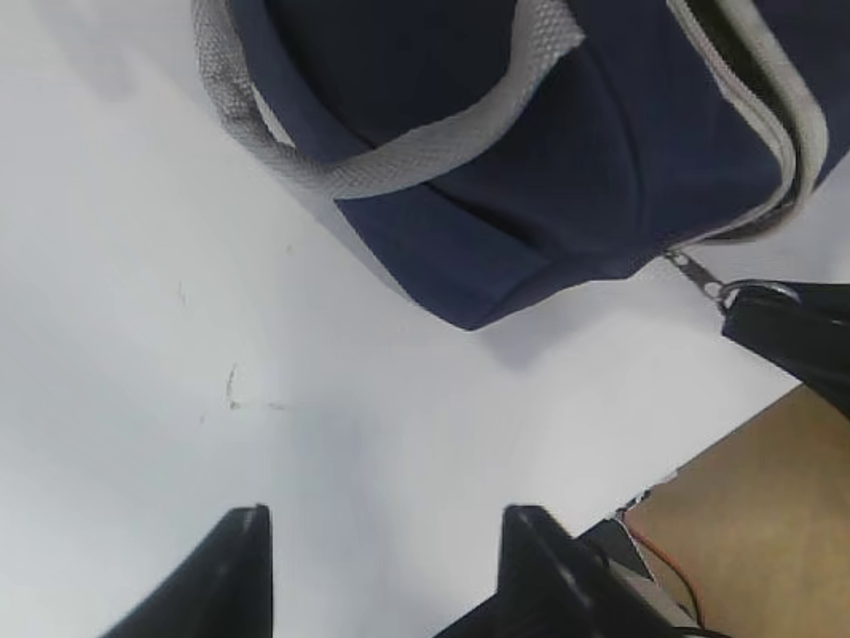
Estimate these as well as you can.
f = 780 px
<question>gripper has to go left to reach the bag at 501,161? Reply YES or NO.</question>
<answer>NO</answer>
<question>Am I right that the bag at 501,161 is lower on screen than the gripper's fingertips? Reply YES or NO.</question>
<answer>NO</answer>
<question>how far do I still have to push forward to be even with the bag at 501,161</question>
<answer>5.0 in</answer>
